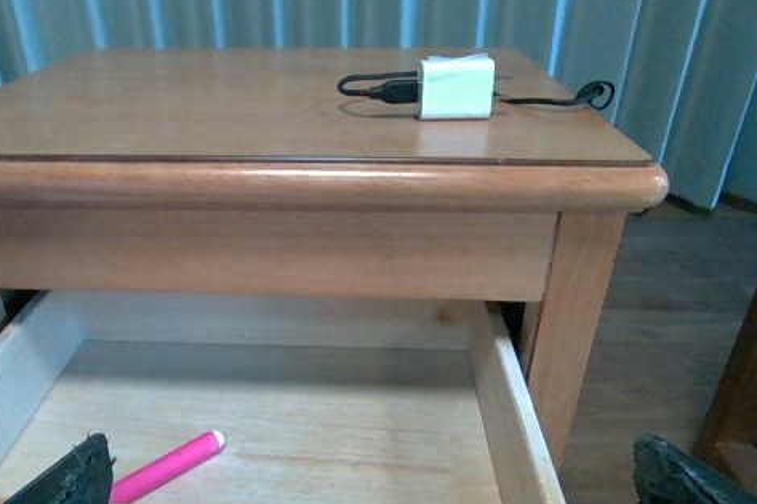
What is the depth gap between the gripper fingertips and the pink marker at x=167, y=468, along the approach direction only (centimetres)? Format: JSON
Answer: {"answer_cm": 22.7}
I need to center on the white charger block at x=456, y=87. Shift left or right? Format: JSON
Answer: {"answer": "right"}
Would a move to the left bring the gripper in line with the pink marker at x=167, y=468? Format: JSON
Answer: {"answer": true}
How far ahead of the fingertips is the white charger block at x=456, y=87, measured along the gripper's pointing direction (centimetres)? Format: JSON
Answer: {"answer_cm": 34.5}
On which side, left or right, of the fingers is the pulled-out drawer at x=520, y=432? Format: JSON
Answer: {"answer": "right"}
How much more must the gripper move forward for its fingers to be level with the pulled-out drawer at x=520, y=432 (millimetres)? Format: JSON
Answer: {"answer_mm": 195}
